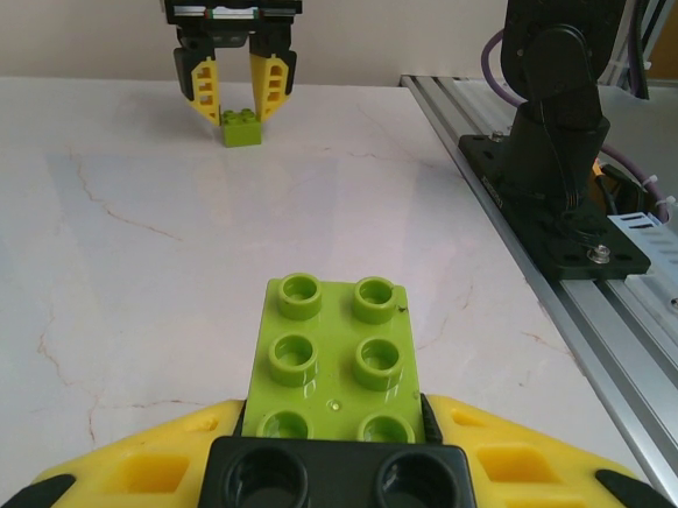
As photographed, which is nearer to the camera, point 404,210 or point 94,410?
point 94,410

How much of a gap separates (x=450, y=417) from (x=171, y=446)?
4.8 cm

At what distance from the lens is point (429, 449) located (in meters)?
0.062

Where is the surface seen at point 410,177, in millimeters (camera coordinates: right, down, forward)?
(59, -63, 378)

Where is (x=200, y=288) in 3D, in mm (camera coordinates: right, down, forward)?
(-78, 19, 257)

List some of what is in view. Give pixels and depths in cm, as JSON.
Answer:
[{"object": "black two-stud brick", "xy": [332, 489], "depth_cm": 5.8}, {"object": "lime six-stud brick", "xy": [332, 350], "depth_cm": 9.1}]

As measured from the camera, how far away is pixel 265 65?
0.369 m

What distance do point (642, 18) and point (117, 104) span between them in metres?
0.613

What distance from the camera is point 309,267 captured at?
279mm

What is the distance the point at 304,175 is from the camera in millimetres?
370

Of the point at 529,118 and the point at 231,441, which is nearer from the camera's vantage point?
the point at 231,441

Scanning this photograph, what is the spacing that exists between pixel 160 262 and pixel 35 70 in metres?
0.449

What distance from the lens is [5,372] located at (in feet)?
0.668

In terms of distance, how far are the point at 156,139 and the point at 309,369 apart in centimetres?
38.0

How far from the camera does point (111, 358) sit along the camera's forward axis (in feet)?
0.703

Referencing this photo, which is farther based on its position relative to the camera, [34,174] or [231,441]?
[34,174]

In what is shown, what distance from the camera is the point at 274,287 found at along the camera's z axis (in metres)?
0.102

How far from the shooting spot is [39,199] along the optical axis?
12.48 inches
